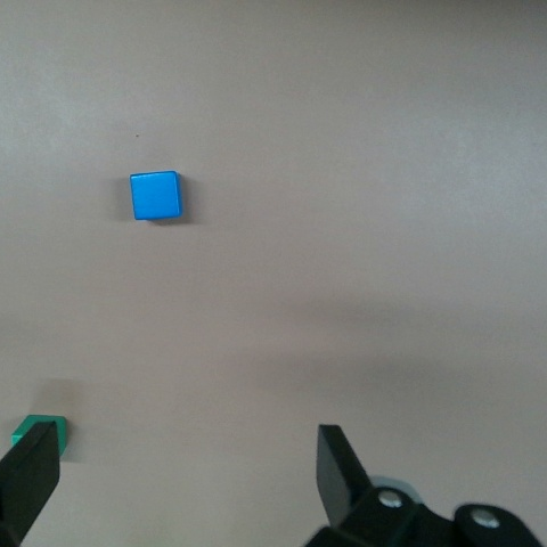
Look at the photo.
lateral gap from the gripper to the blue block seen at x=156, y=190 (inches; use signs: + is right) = -2.2
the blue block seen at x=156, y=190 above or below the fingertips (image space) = above
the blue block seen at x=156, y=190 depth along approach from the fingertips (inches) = 12.9
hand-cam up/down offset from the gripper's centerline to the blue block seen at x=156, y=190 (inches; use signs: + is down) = -4.5
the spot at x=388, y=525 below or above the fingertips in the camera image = below
